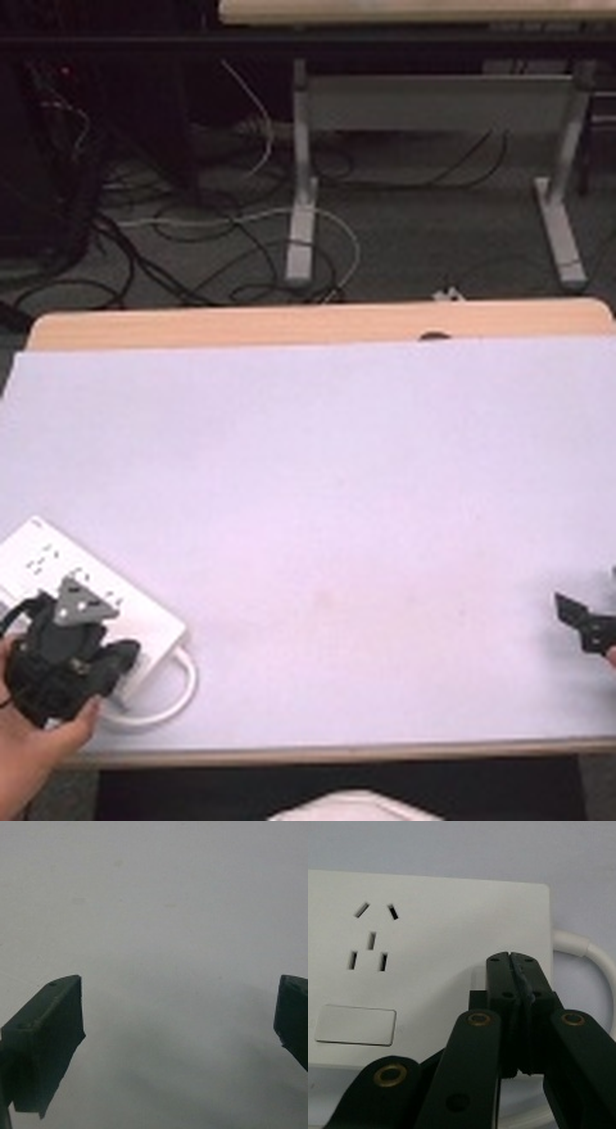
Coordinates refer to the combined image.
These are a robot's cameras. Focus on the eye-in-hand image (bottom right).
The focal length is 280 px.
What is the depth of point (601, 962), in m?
0.132
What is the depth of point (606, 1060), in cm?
6.0
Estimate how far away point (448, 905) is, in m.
0.123
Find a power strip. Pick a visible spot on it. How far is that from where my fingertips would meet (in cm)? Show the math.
Where the fingertips would meet: pixel (515, 980), depth ≈ 11.2 cm
Power strip: pixel (379, 950), depth ≈ 11.6 cm
Ahead = object depth − fingertip depth = 11.6 − 11.2 = 0.4 cm
Right of the fingertips ≈ -5.6 cm
Down from the fingertips ≈ -1.3 cm
Total distance = √(ahead² + right² + down²) = √(0.4² + (-5.6)² + (-1.3)²) = 5.8 cm
